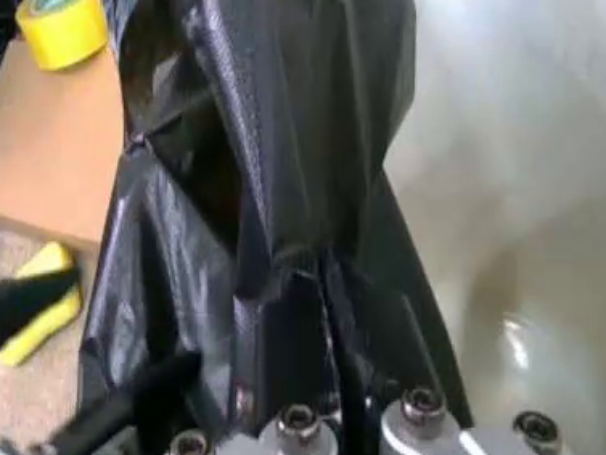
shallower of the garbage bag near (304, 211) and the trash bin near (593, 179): the garbage bag
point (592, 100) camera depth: 25.6 cm
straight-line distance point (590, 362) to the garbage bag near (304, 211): 23.5 cm
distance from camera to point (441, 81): 30.1 cm
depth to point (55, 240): 56.7 cm
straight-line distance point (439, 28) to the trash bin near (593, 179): 9.6 cm
